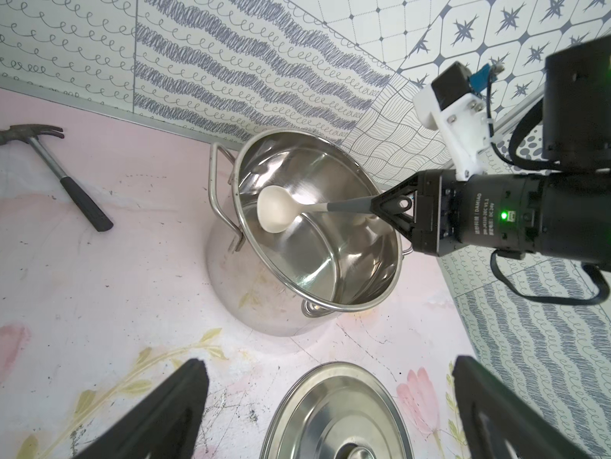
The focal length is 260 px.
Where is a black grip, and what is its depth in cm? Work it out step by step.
Position in the image: (100, 220)
Endpoints: (62, 178), (108, 230)
Size in the image = √((108 - 62)² + (230 - 178)²) = 69 px
True size ≈ 8.4 cm
Distance = focal length · true size / size in the image = 260 · 8.4 / 69 = 31.7 cm
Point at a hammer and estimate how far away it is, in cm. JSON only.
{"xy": [25, 132], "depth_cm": 33.1}
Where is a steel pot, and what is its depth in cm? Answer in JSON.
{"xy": [313, 272], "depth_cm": 49.2}
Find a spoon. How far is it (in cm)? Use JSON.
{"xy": [279, 209], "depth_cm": 46.6}
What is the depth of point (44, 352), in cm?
26.2
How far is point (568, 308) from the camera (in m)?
0.58
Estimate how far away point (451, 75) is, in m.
0.21
